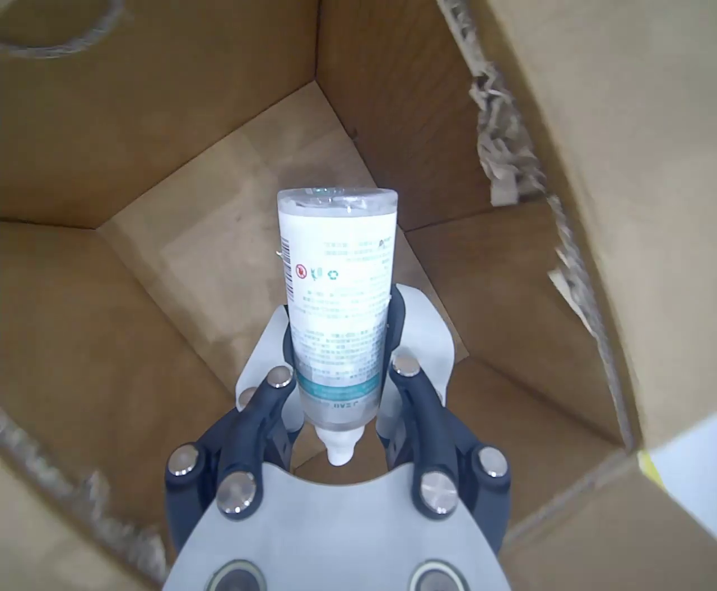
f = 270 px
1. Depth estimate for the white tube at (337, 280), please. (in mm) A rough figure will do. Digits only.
85
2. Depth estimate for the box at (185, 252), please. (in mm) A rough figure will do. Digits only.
223
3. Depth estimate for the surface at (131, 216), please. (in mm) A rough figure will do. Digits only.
211
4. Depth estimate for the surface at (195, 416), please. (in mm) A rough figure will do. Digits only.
202
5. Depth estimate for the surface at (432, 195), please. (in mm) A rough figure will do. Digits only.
165
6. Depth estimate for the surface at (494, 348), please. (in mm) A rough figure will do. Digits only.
210
